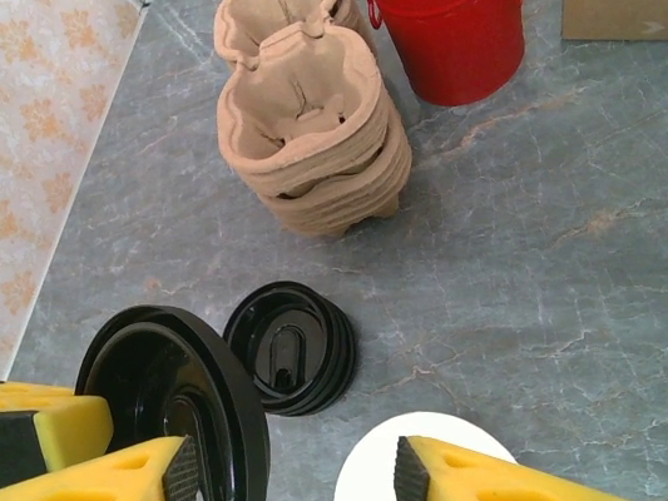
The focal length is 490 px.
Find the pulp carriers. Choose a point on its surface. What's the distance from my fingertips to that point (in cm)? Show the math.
Where the fingertips would meet: at (295, 458), depth ≈ 9.3 cm
Pulp carriers: at (313, 115), depth ≈ 34.8 cm
Forward = object depth − fingertip depth = 34.8 − 9.3 = 25.5 cm
Right of the fingertips ≈ 1.4 cm
Down from the fingertips ≈ -14.8 cm
Straight-line distance = √(forward² + right² + down²) = √(25.5² + 1.4² + (-14.8)²) = 29.5 cm
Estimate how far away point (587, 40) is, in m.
0.357
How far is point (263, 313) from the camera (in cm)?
36.0
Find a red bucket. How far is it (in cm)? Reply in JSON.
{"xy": [458, 34], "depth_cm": 32.2}
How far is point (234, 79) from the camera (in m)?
0.338
